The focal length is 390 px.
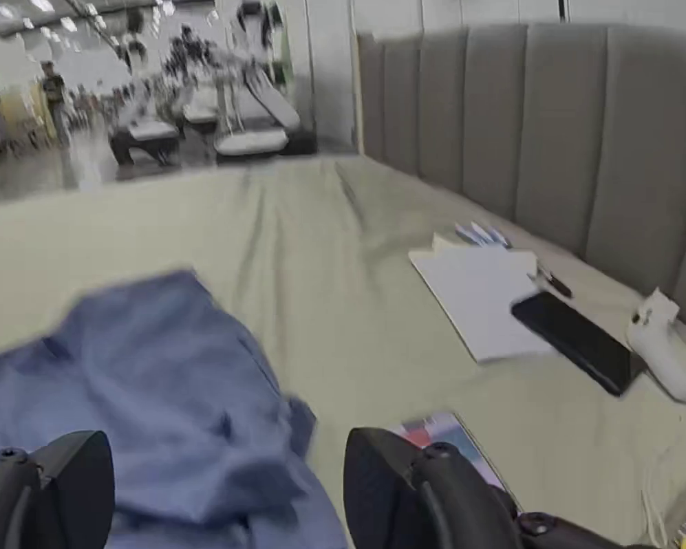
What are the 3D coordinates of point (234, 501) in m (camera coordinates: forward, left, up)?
(0.199, 0.055, -0.134)

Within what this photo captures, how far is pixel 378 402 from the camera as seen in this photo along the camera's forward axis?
1.031 ft

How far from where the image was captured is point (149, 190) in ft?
2.826

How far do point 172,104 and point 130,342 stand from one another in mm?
5221

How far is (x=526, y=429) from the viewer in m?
0.287

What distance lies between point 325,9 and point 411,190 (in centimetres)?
349.6

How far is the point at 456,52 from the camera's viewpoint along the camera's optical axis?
28.08 inches

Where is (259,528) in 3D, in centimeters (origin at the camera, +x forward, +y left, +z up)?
(19.6, 3.9, -14.9)

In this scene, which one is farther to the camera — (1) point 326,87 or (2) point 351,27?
(1) point 326,87

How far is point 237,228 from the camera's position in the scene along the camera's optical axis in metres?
0.635

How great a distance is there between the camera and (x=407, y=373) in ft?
1.133

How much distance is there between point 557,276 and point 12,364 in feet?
2.148

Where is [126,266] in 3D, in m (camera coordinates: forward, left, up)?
(0.498, 0.305, 0.011)

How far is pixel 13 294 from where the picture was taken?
406 millimetres

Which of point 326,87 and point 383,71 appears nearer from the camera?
point 383,71

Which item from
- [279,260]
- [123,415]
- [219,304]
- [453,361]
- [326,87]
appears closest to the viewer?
[123,415]

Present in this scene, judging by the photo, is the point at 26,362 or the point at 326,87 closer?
the point at 26,362

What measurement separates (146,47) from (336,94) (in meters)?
1.941

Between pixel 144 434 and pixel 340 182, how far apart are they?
729 millimetres

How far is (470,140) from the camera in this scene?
746mm

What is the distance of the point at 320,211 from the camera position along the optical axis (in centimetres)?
71.1

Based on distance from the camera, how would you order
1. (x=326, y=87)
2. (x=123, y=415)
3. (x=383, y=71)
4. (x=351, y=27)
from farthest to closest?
(x=326, y=87), (x=351, y=27), (x=383, y=71), (x=123, y=415)

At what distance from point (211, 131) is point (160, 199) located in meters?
4.427
